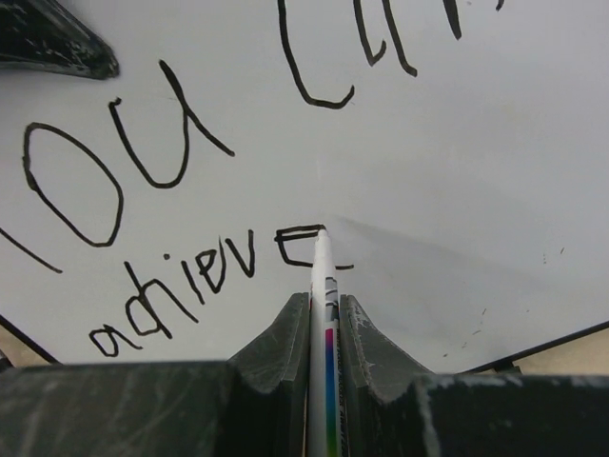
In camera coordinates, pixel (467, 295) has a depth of 238 mm.
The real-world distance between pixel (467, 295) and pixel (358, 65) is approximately 146 mm.
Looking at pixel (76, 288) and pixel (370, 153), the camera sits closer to pixel (370, 153).
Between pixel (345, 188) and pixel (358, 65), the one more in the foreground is pixel (358, 65).
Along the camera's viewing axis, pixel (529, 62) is 173 mm out.
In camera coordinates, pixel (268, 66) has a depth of 179 mm.
